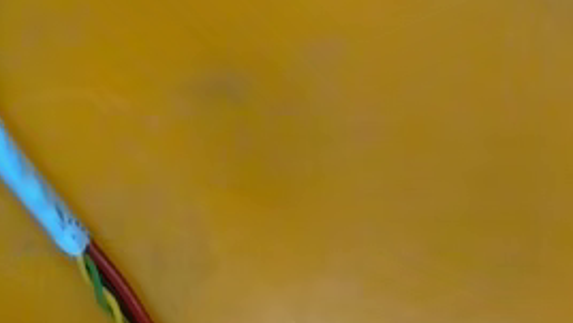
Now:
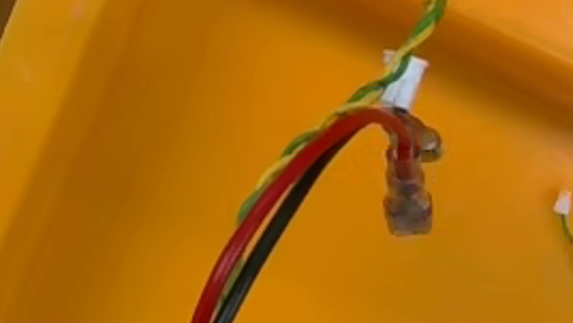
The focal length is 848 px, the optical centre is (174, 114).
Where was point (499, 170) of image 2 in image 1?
out of view
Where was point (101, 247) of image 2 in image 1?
out of view
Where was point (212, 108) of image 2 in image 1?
out of view
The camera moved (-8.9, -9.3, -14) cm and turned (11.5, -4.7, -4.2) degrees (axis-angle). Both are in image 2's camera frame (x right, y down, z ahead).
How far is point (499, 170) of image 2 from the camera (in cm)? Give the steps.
Match in image 1: out of view, so can't triangulate
Estimated depth ≈ 23.9 cm
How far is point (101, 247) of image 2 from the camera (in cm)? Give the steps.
Match in image 1: out of view, so can't triangulate
Estimated depth ≈ 24.7 cm
